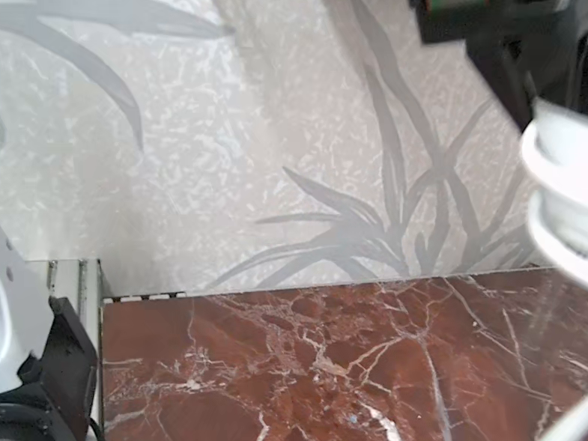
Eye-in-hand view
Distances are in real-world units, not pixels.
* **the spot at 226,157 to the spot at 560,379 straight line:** 0.443 meters
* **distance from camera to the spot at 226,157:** 0.606 meters
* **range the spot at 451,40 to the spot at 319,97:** 0.396 meters
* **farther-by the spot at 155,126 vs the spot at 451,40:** 0.356 meters
